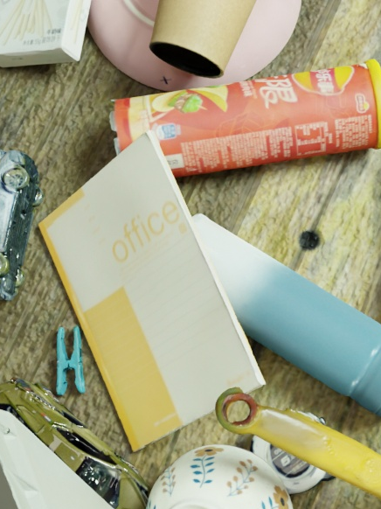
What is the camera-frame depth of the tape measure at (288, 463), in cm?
62.4
